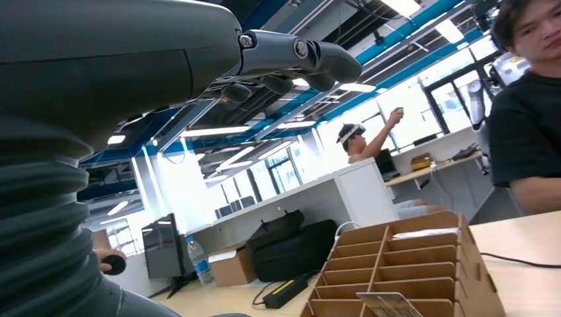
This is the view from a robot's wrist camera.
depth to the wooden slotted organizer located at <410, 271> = 34.8 centimeters
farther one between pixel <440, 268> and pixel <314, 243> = Pixel <314, 243>
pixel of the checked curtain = Checked curtain not visible
